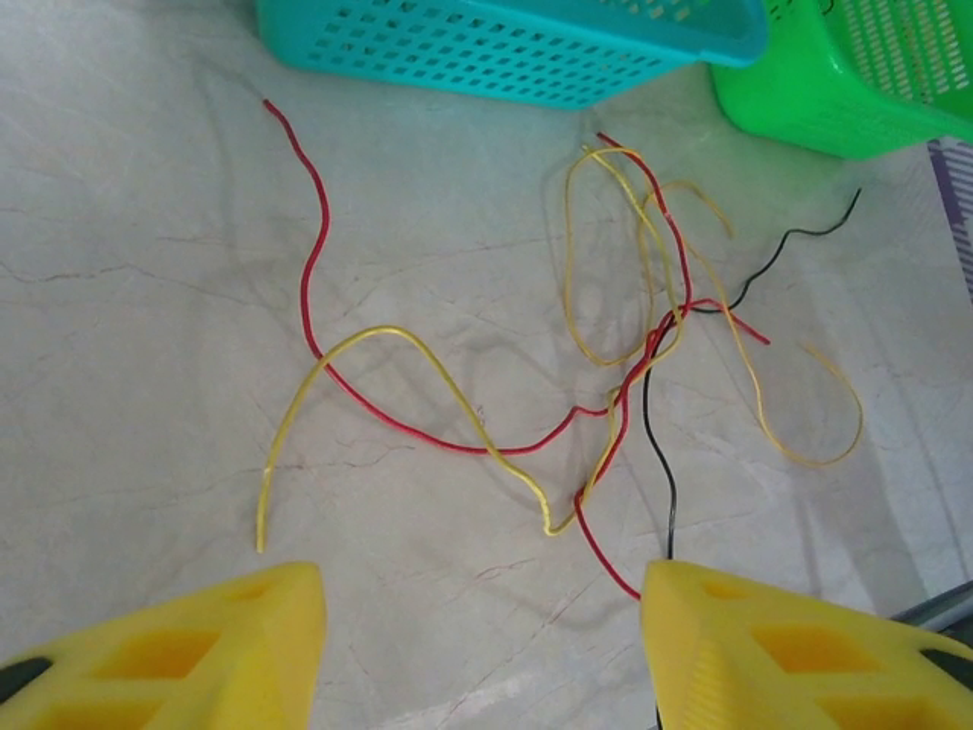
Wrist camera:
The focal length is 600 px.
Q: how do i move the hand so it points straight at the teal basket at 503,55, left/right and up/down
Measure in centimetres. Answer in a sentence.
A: The horizontal and vertical correction to target the teal basket at 503,55 is 1.2 centimeters to the right and 8.2 centimeters up.
